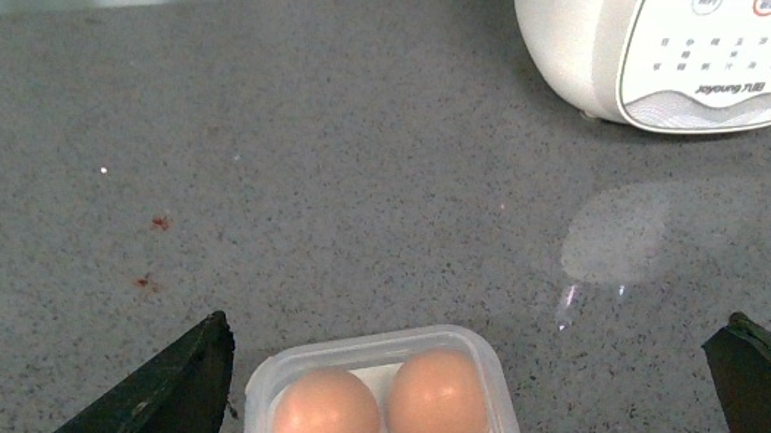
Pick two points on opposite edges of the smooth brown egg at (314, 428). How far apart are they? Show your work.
Physical size ~ 3.7 cm
Edge pixels: (273, 428), (378, 428)
Size in the image = 378 - 273 = 105 px
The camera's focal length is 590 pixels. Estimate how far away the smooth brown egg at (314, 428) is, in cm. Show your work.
Depth = focal length * physical size / size in the image = 590 * 3.7 / 105 = 20.8 cm
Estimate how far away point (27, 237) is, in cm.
33.9
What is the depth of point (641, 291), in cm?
32.0
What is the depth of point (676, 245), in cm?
34.3
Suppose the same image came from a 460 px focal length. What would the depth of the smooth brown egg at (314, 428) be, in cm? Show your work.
Depth = focal length * physical size / size in the image = 460 * 3.7 / 105 = 16.2 cm
